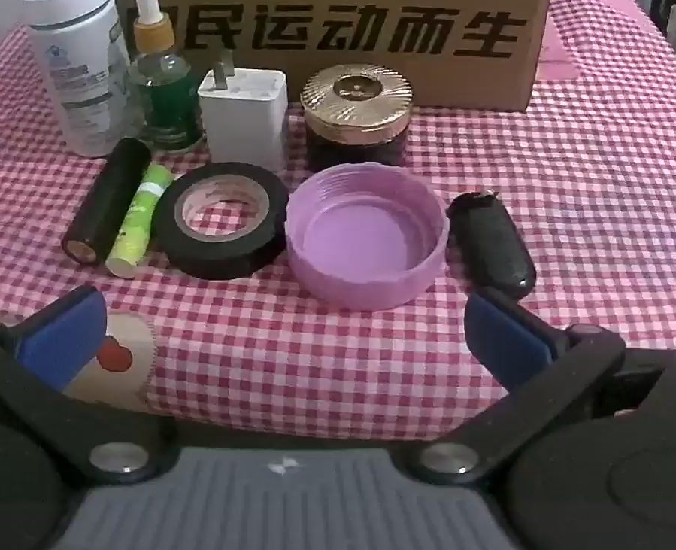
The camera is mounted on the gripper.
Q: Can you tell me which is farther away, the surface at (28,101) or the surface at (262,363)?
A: The surface at (28,101)
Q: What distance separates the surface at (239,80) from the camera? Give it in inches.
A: 11.1 in
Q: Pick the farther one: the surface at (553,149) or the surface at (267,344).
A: The surface at (553,149)
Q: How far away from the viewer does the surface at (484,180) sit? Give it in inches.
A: 11.7 in
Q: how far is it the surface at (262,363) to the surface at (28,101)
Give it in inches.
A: 11.0 in
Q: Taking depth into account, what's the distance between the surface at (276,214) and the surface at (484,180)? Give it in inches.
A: 4.5 in
